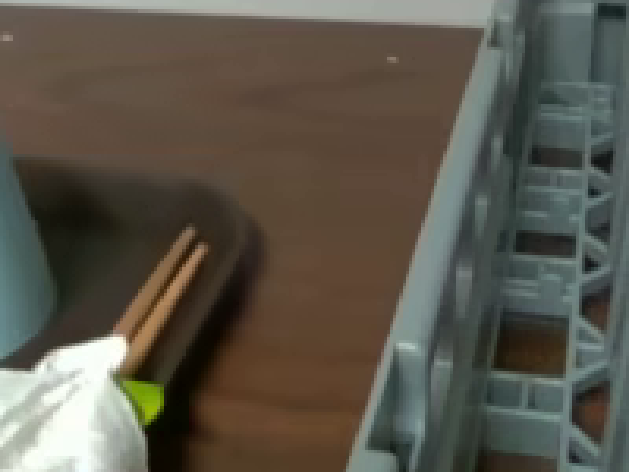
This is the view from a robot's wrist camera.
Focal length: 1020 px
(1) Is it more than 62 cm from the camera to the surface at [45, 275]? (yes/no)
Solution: No.
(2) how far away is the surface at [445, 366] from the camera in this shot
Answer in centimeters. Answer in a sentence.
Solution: The surface at [445, 366] appears at a camera distance of 24.5 cm.
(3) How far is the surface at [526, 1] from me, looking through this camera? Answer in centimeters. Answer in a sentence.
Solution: From the lens, the surface at [526, 1] is about 43.3 cm away.
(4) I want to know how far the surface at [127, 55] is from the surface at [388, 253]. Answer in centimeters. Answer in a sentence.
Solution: distance from the surface at [127, 55] to the surface at [388, 253] is roughly 23.9 cm
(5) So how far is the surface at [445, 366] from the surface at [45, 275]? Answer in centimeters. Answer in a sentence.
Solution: The surface at [45, 275] lies at a distance from the surface at [445, 366] of about 18.7 cm.
